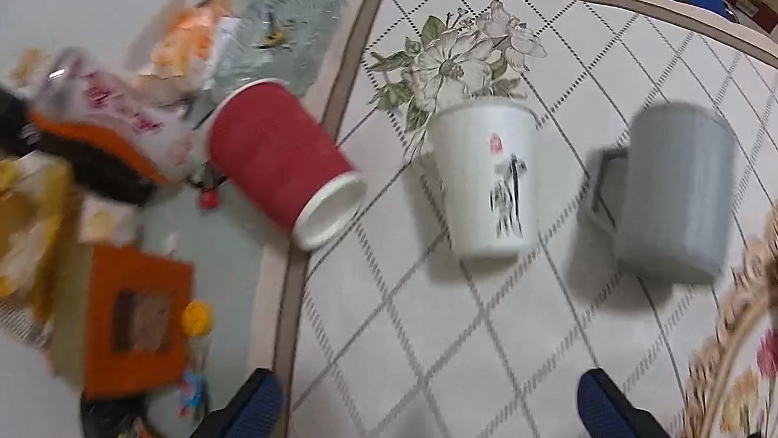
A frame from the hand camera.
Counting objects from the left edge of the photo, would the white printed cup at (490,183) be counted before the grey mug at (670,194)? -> Yes
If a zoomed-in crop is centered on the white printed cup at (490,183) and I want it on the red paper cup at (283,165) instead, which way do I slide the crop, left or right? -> Left
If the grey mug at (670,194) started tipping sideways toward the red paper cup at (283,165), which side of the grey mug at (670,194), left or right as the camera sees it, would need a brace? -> Left
